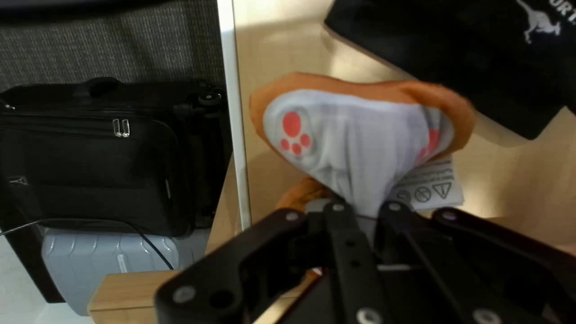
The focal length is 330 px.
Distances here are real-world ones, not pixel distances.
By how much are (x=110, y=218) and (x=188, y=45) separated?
485 mm

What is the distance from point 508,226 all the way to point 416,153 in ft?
0.653

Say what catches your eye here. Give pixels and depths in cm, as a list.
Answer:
- black suitcase (90, 166): 75.6 cm
- printed tag (429, 186): 15.3 cm
- grey case (105, 252): 90.3 cm

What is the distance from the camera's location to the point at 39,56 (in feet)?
2.804

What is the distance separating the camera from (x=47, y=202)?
816 millimetres

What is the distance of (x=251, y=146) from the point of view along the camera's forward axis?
232 mm

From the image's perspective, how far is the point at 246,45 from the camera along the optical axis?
199mm

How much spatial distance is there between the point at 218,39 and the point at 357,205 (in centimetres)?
81.3

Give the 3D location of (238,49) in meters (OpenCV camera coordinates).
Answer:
(-0.031, -0.069, 0.201)

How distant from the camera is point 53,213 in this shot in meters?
0.833

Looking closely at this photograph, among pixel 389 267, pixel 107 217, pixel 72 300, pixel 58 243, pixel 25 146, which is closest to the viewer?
pixel 389 267

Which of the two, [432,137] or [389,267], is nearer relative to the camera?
[389,267]

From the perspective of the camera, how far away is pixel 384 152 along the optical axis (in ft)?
0.433

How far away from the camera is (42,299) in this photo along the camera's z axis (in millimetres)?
1165

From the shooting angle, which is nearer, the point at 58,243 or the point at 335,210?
the point at 335,210

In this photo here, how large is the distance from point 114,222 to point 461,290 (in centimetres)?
91.5

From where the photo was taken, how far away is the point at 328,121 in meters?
0.133

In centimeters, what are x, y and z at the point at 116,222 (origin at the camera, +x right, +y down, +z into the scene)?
(-44.1, 15.2, 84.2)
